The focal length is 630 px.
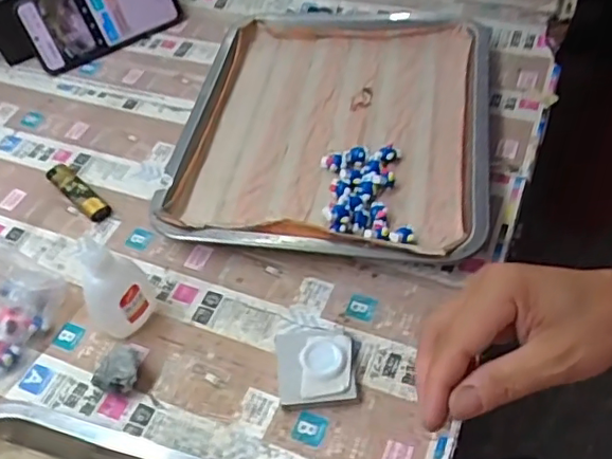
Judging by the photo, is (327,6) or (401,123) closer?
(401,123)

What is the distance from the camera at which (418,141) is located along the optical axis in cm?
53.4

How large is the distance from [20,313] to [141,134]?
0.200m

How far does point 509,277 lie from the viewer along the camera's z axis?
1.054 feet

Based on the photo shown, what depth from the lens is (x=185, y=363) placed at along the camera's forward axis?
1.407ft

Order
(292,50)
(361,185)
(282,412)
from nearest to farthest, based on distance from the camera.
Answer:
1. (282,412)
2. (361,185)
3. (292,50)

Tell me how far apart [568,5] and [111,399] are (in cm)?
54.5

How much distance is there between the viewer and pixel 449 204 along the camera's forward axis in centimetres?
49.2

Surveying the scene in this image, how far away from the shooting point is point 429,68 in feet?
1.923

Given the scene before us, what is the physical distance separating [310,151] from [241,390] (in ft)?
0.706

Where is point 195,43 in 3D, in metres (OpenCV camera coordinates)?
(-0.112, -0.188, 0.629)

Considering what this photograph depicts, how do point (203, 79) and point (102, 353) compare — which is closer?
point (102, 353)

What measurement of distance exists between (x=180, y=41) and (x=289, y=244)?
0.289 meters

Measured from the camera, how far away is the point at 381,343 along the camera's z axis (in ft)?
1.389

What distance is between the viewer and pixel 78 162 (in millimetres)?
555

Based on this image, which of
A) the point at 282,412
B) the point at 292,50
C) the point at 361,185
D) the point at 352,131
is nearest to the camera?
the point at 282,412

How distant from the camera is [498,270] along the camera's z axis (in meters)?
0.325

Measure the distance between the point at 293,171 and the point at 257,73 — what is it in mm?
143

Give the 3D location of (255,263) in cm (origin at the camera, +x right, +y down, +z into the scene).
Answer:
(-3.8, 2.6, 47.5)

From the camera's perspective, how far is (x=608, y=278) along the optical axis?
323mm

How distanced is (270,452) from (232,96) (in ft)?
1.116

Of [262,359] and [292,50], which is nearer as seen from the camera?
[262,359]

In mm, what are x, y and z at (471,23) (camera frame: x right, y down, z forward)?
(152, -189, 575)
